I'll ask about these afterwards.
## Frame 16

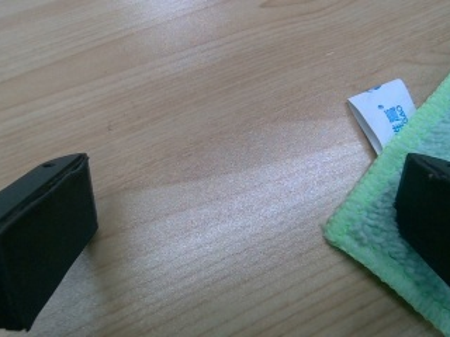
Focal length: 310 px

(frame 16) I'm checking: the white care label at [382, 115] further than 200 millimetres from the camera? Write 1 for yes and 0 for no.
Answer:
0
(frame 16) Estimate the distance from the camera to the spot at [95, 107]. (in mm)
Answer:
Depth: 115 millimetres.
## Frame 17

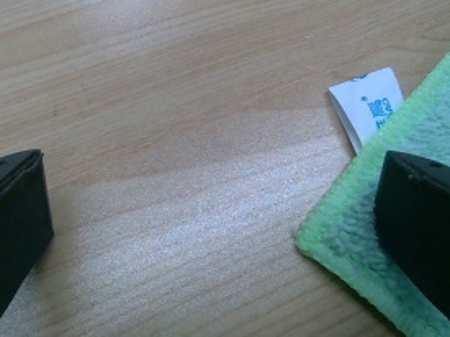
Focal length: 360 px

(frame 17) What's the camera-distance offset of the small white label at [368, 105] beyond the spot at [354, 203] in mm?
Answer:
25 millimetres behind.
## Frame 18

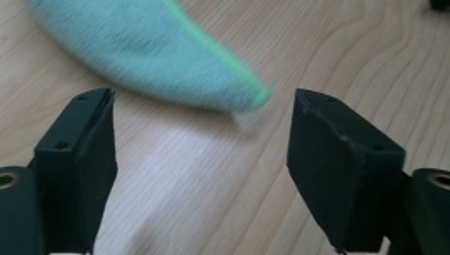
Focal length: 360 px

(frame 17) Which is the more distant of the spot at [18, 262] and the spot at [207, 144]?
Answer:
It's the spot at [207, 144].
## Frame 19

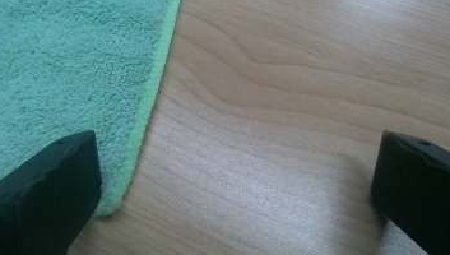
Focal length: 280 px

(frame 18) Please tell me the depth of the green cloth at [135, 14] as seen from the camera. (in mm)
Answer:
About 166 millimetres.
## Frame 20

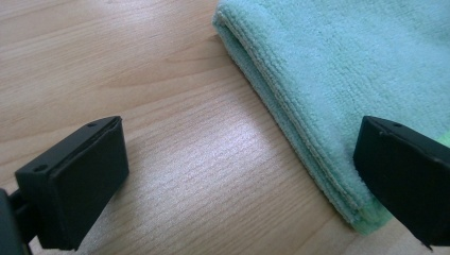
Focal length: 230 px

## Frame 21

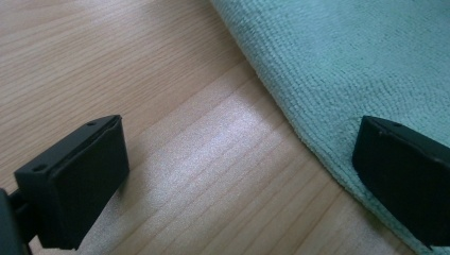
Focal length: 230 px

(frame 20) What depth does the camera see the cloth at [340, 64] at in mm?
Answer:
Somewhere near 104 millimetres.
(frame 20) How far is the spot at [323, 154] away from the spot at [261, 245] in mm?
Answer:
~41 millimetres
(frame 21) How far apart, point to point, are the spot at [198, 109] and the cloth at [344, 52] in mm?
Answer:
roughly 70 millimetres
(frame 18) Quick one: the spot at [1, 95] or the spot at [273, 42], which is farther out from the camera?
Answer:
That would be the spot at [273, 42].
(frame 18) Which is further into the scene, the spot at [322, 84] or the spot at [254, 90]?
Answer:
The spot at [322, 84] is further.
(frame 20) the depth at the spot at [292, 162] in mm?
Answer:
About 102 millimetres.
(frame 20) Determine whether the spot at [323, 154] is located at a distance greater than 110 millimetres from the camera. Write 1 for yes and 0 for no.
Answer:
0
